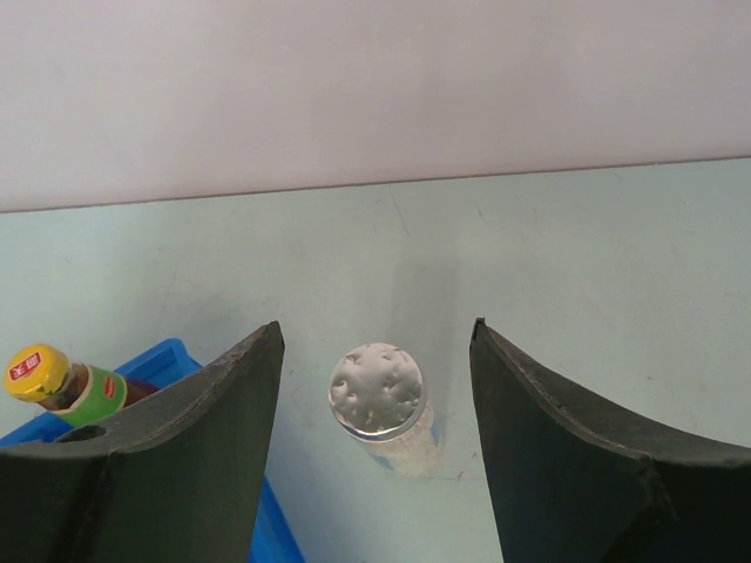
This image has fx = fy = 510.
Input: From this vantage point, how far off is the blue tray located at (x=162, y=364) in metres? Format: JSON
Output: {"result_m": 0.418}
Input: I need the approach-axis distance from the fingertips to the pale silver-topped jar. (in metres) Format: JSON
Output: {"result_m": 0.048}
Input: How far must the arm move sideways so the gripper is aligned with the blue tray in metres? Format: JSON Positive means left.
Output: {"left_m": 0.178}
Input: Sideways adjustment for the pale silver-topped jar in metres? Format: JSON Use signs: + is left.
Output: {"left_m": -0.002}
